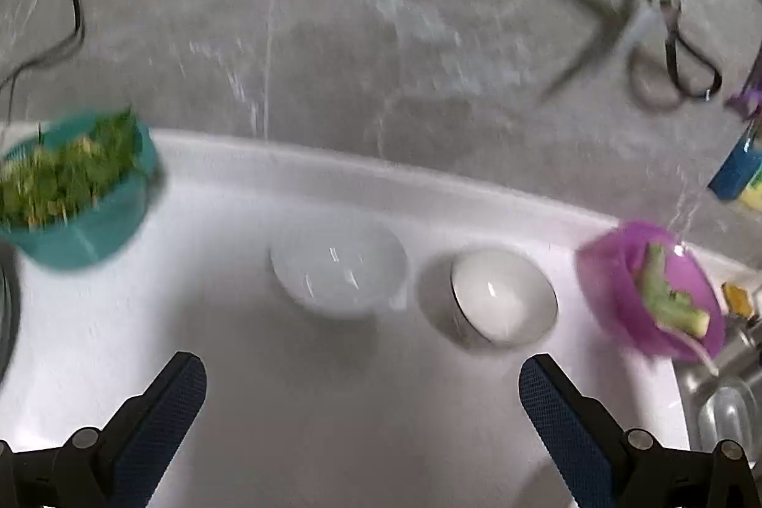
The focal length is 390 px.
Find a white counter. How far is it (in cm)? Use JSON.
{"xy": [348, 446], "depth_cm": 25.8}
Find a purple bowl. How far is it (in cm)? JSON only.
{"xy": [651, 298], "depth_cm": 34.2}
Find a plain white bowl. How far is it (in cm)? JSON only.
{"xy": [339, 273], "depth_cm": 36.2}
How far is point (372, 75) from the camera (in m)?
0.304
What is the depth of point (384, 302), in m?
0.351
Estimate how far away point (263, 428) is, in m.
0.254
